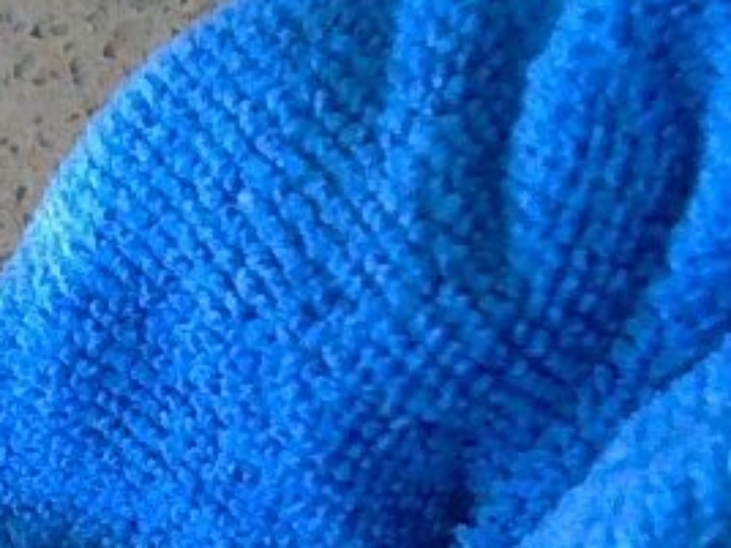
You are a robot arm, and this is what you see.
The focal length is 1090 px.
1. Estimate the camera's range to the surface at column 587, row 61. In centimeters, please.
7.1 centimeters or so.
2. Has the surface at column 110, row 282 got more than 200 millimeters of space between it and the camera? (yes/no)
no
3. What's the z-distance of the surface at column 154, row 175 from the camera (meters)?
It's about 0.079 meters away.
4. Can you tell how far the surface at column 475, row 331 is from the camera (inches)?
The camera is 2.8 inches from the surface at column 475, row 331.
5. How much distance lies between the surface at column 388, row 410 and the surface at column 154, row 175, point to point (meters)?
Estimated: 0.024 meters.
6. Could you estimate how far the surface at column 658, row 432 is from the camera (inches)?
Roughly 2.4 inches from the viewpoint.
